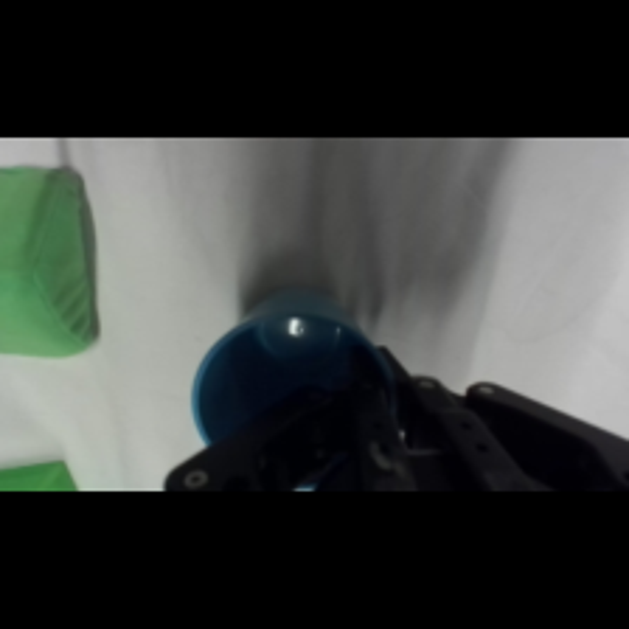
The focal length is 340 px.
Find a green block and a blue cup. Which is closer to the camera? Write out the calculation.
Green block: pixel (46, 282), depth ≈ 15.4 cm
Blue cup: pixel (293, 341), depth ≈ 19.8 cm
Comparison: 15.4 < 19.8
Closer to the camera: green block
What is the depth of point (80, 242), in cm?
17.3
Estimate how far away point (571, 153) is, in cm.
18.3
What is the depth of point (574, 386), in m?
0.23
